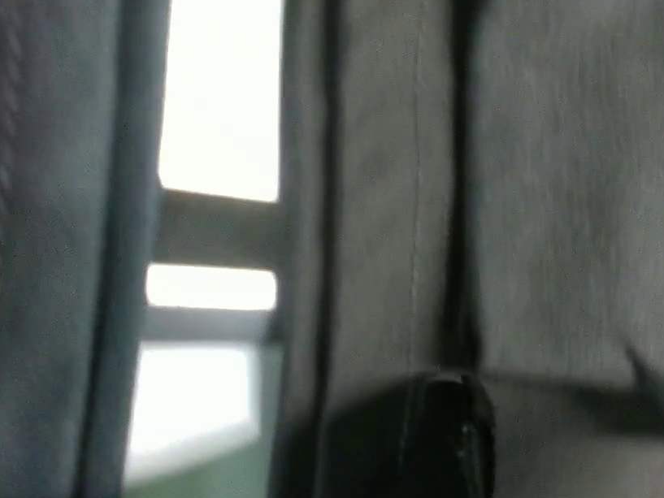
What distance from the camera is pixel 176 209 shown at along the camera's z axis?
0.335 feet

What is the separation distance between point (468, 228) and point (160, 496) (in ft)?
0.203

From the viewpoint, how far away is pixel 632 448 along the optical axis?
0.144 metres

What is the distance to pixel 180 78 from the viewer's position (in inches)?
3.99

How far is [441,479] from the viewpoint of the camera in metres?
0.087

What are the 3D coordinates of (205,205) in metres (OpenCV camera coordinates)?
(-0.018, -0.006, 0.104)

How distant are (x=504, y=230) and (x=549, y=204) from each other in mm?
11

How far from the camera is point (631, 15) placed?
0.136 metres

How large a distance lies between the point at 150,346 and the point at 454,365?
0.050m

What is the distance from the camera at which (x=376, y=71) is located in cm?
11.5

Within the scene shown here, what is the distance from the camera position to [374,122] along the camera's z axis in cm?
11.5

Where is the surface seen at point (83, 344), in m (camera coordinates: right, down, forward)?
(-0.030, 0.012, 0.092)

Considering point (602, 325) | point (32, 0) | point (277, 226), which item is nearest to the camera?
point (32, 0)

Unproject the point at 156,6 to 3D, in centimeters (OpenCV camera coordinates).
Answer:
(-2.2, -3.1, 9.7)

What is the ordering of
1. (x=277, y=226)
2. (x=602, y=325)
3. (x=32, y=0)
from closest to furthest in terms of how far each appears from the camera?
(x=32, y=0) → (x=277, y=226) → (x=602, y=325)

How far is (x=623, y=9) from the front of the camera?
0.444 feet

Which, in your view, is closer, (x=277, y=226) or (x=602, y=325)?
(x=277, y=226)

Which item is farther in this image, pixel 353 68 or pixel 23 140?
pixel 353 68

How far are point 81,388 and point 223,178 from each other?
0.109 feet

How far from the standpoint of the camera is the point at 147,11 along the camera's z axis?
0.096 metres

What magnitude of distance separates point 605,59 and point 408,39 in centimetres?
4.2

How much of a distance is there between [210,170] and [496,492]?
0.075 meters

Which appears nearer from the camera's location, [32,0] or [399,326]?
[32,0]
